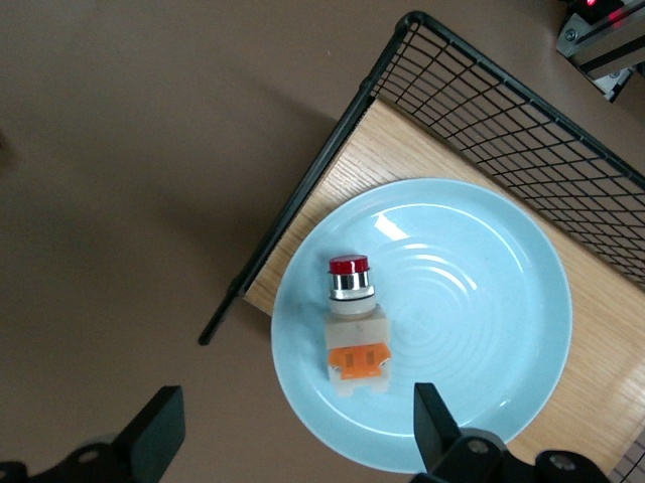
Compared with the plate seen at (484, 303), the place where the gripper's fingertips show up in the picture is lower.
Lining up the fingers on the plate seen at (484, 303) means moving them 113mm to the right and 17mm up.
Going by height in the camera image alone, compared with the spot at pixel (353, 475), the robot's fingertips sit higher.
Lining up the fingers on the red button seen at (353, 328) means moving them 26mm to the right and 11mm up.
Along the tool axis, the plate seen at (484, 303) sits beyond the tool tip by 89mm.
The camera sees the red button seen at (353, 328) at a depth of 219mm.
